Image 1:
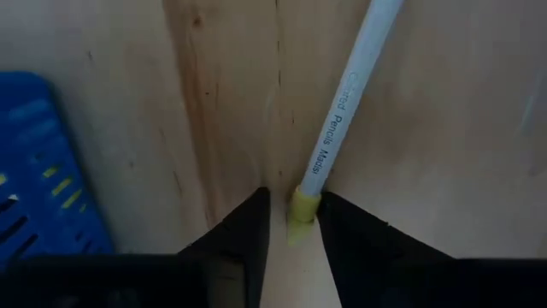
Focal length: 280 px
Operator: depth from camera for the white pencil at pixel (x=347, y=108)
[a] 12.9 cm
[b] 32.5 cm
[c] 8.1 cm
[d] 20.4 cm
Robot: [c]
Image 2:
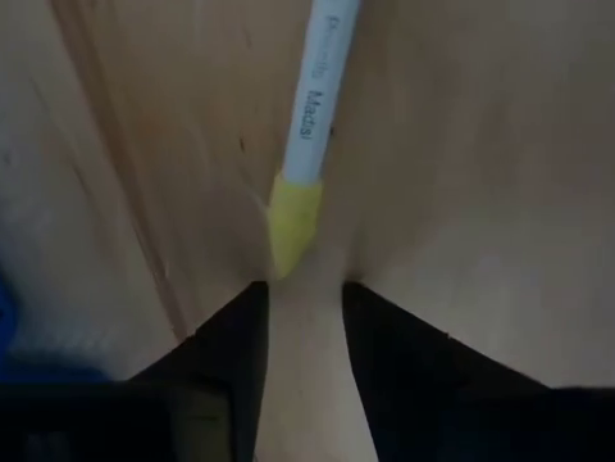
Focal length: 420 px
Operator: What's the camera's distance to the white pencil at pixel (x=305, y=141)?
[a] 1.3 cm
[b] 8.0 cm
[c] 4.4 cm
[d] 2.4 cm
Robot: [b]
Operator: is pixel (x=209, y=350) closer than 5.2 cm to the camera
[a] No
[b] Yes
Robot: [a]
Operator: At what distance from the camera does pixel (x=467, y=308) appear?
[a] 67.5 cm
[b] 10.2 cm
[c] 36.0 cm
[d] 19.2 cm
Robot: [b]
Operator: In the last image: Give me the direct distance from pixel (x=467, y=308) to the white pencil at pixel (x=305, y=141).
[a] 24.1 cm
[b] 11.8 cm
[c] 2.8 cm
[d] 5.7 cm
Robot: [d]
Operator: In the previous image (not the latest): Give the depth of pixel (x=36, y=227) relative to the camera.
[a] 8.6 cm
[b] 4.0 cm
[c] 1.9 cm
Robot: [a]
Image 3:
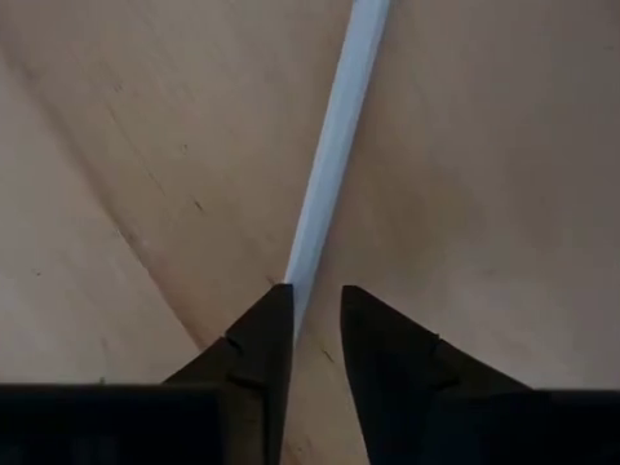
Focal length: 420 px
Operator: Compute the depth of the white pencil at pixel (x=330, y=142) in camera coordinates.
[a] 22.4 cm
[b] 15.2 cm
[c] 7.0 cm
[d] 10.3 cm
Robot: [d]
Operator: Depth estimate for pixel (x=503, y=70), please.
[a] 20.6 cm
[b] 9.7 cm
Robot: [b]
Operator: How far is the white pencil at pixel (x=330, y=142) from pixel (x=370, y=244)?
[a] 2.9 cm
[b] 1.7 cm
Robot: [a]
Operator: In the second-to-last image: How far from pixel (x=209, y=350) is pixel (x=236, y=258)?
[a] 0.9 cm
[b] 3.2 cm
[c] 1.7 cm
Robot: [b]
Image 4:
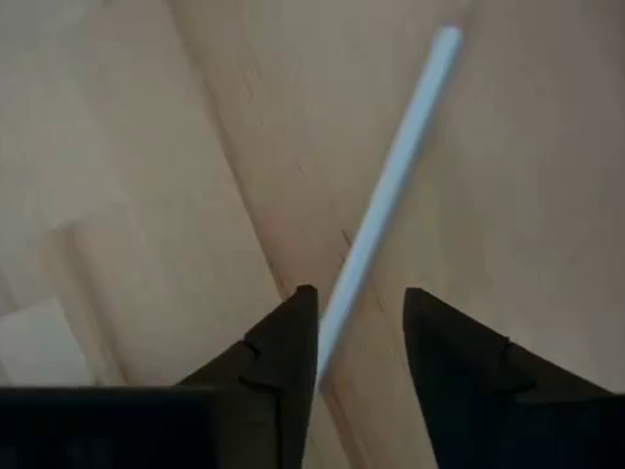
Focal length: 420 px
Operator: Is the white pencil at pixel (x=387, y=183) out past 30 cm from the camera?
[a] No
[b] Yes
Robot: [a]
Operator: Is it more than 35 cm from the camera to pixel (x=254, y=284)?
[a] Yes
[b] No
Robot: [b]
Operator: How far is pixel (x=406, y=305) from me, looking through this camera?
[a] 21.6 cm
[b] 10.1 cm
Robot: [b]
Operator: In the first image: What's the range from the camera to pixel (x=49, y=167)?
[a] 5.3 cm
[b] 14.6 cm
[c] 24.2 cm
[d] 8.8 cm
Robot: [d]
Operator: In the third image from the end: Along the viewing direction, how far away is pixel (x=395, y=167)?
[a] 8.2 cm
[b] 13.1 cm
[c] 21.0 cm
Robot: [a]
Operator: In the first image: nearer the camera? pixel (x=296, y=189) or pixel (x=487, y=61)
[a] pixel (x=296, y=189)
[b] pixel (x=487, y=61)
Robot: [b]
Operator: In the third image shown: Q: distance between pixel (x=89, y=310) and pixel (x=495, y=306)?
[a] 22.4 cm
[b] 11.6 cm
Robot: [b]
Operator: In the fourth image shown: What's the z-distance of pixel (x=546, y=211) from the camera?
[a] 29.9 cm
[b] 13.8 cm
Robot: [b]
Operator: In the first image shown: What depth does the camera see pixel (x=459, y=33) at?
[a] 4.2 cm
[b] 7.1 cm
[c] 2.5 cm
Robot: [b]
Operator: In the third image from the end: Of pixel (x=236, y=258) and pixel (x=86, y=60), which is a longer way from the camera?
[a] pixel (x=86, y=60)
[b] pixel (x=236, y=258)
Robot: [b]
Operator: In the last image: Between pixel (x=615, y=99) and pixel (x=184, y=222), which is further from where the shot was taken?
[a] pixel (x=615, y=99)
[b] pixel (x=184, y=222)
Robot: [b]
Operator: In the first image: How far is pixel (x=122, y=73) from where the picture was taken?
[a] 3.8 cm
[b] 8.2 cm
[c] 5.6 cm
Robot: [b]
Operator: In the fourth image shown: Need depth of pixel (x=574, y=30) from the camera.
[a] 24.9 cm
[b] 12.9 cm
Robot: [b]
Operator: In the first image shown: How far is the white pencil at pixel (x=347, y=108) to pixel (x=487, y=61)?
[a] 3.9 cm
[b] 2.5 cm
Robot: [a]
